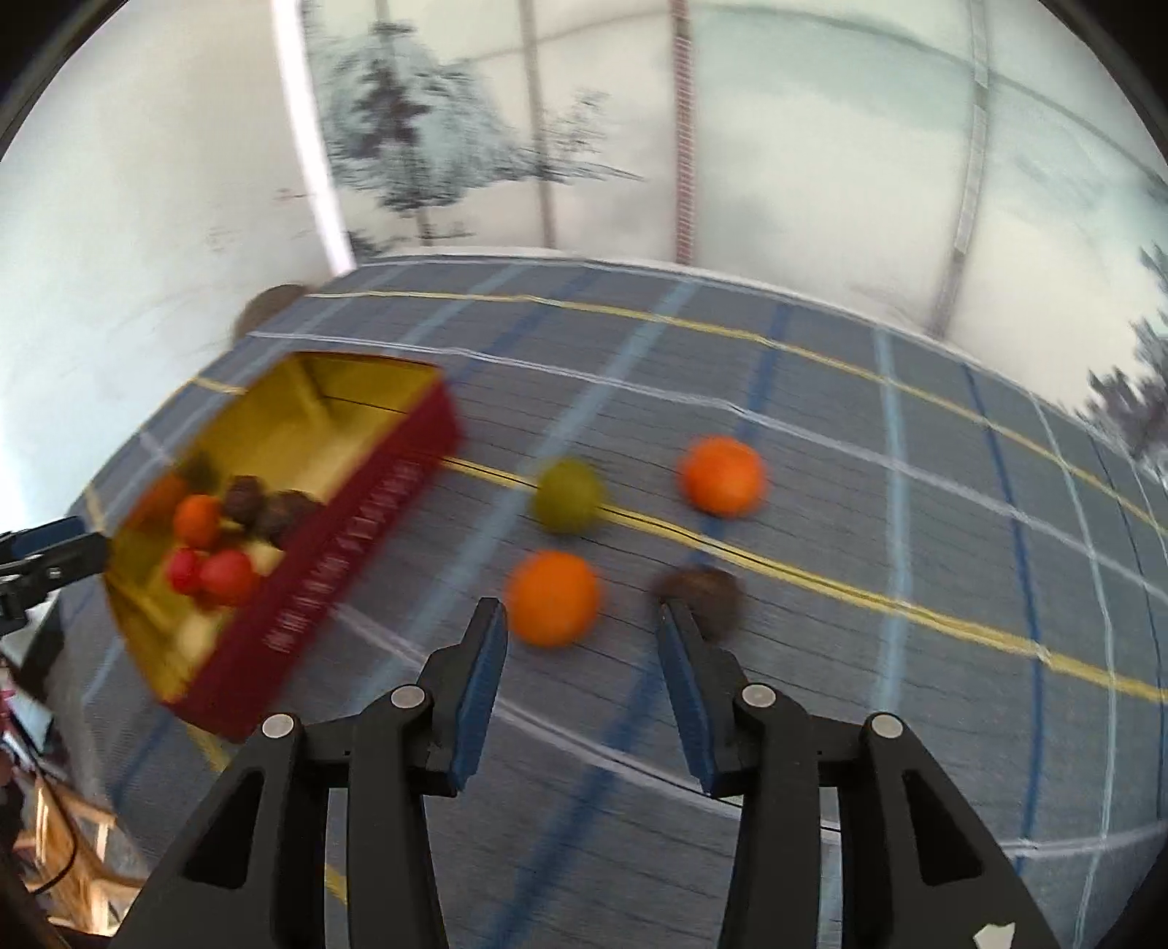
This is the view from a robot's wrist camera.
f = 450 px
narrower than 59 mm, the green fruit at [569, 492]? yep
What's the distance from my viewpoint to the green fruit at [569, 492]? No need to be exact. 201 mm.
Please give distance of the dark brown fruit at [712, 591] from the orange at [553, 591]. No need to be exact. About 61 mm, straight-line.
